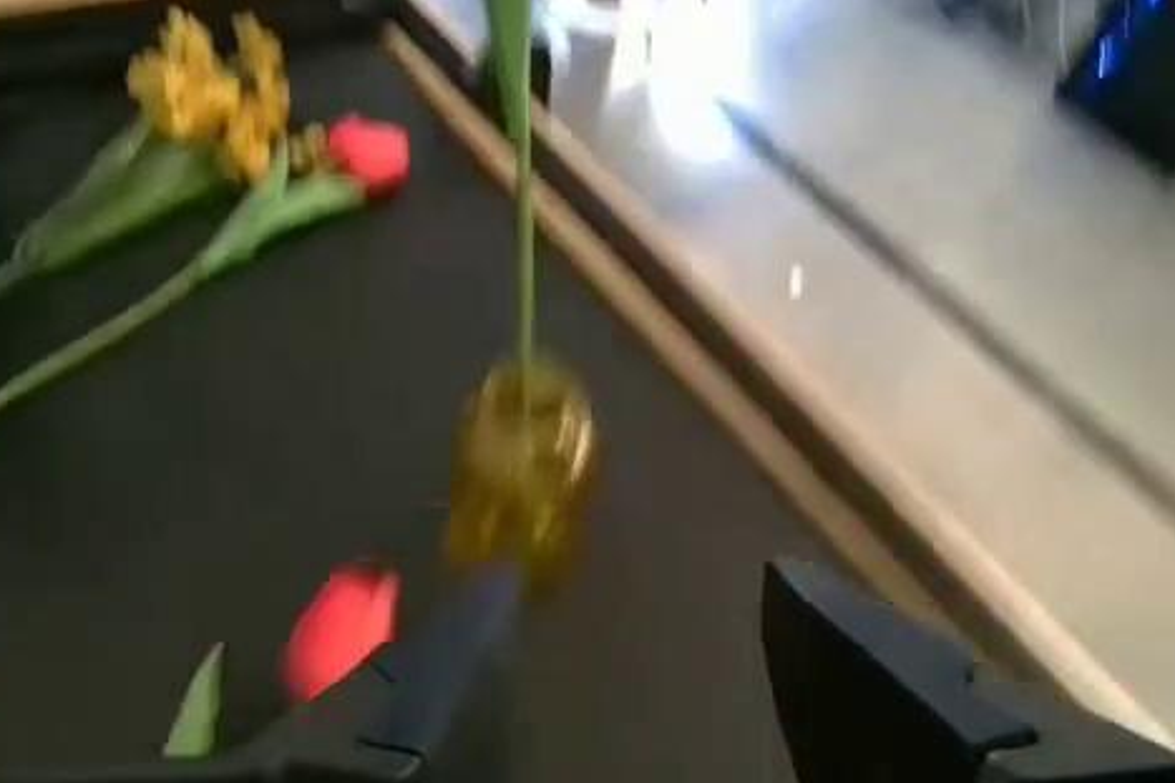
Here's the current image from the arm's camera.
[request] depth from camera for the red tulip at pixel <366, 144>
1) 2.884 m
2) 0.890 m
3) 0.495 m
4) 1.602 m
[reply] 3
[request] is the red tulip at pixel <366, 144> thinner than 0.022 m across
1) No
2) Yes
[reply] 1
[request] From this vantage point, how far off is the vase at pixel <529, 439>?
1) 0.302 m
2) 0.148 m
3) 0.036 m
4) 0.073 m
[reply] 1
